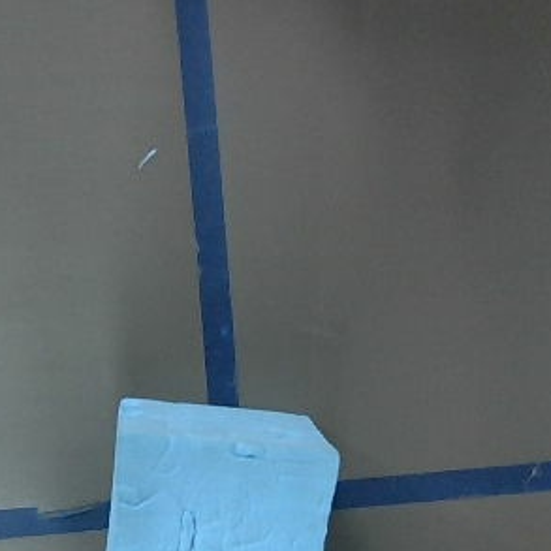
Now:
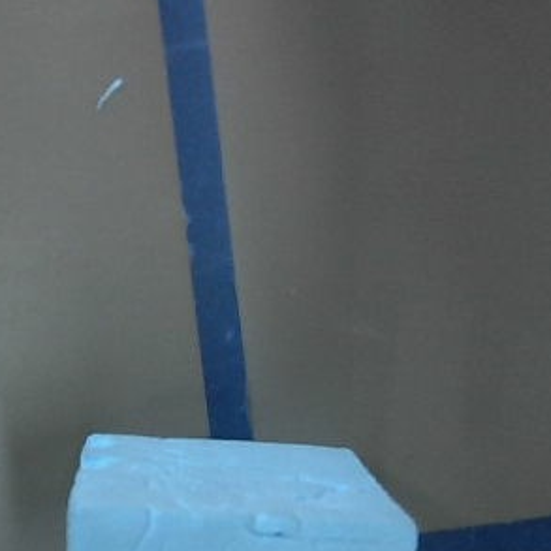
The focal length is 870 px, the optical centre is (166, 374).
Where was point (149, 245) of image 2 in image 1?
[171, 265]
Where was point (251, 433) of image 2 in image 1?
[237, 401]
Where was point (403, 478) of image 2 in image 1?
[344, 438]
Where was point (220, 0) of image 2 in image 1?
[227, 99]
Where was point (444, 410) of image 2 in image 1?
[374, 390]
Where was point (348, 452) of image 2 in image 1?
[305, 417]
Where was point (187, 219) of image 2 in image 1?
[198, 248]
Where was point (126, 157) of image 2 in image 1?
[158, 203]
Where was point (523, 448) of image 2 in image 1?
[430, 419]
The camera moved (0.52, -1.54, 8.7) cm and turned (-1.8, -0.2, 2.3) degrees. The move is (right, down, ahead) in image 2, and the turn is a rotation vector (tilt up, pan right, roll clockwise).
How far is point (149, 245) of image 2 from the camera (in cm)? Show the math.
In image 1: (171, 265)
Lens distortion: small
Without the rotation = (171, 265) rotated by (1.8, 0.2, -2.3) degrees = (169, 237)
Parallax in x = 169 − 149 = 20 px
Pixels from centre = 169 − 166 = 3 px
Depth = (focal length × move right − pixels from centre × move ahead) / parallax = (870 × 0.52 − 3 × 8.7) / 20 = (452.4 − 26.1) / 20 = 426.3 / 20 = 21.3 cm
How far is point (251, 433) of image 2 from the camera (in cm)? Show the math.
In image 1: (237, 401)
Lens distortion: small
Without the rotation = (237, 401) rotated by (1.8, 0.2, -2.3) degrees = (241, 371)
Parallax in y = 371 − 433 = -62 px
Pixels from centre = 371 − 374 = -3 px
Depth = (focal length × move down − pixels from centre × move ahead) / parallax = (870 × (-1.54) − (-3) × 8.7) / (-62) = (-1339.8 − (-26.1)) / (-62) = -1313.7 / (-62) = 21.2 cm
